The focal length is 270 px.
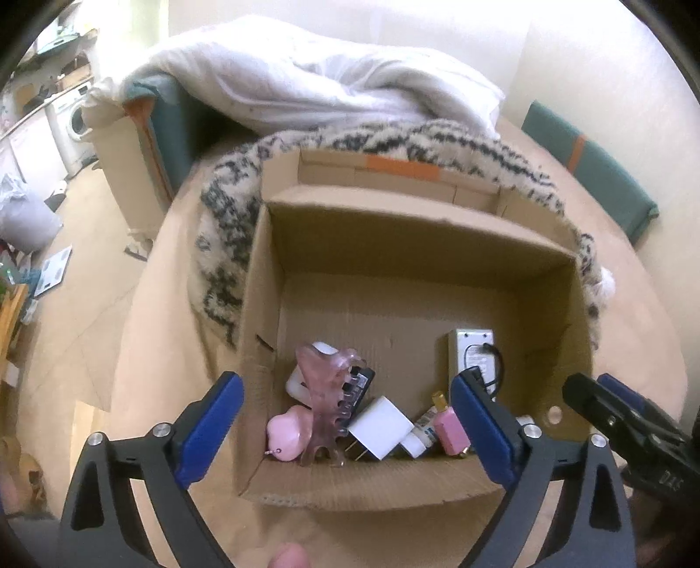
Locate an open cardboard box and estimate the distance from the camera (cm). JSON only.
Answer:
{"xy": [419, 244], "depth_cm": 20.4}

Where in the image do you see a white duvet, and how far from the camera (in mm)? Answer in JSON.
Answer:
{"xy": [315, 83], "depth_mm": 388}

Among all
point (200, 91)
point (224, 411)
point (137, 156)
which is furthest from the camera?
point (137, 156)

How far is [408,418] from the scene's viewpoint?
0.225m

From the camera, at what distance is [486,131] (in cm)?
53.7

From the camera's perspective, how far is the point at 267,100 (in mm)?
355

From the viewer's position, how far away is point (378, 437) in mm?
197

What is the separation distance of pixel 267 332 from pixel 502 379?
225 mm

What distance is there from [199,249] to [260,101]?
312mm

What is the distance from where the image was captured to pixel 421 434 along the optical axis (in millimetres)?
202

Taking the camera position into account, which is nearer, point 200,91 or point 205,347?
point 205,347

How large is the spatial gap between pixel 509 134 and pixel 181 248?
129.4 centimetres

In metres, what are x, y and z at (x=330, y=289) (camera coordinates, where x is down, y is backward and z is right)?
(-0.007, -0.258, -0.016)

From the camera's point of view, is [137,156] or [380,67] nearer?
[137,156]

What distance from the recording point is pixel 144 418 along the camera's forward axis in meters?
0.187

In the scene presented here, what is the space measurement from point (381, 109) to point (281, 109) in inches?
8.44

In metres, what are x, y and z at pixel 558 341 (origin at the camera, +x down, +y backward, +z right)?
(0.045, -0.208, 0.212)

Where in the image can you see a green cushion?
(590, 166)

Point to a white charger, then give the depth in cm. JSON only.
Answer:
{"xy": [380, 428], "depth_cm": 20.0}

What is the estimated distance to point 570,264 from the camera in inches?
7.69

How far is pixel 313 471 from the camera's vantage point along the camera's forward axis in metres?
0.167
